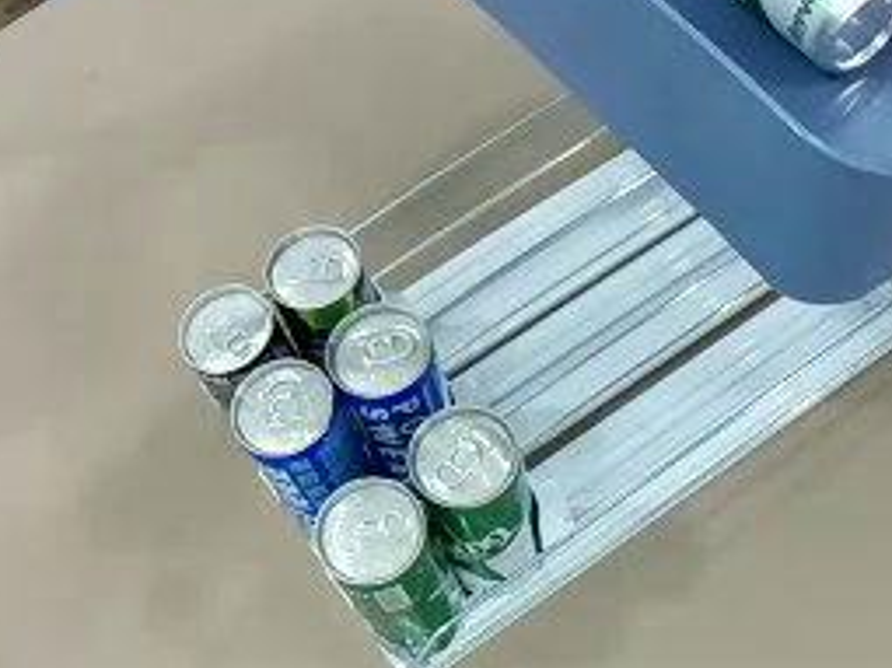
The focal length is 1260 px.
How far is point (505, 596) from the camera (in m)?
0.687
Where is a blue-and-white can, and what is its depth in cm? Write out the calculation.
Location: (383, 361)
Edges: (352, 407), (439, 369)
Size in pixels = √((439 − 352)² + (407 − 369)²) = 95 px
Actual size ≈ 4.5 cm
Depth = focal length × actual size / size in pixels = 1260 × 4.5 / 95 = 59.7 cm
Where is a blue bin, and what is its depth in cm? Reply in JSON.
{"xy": [834, 180], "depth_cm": 40.5}
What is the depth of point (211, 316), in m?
0.630
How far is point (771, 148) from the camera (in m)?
0.420
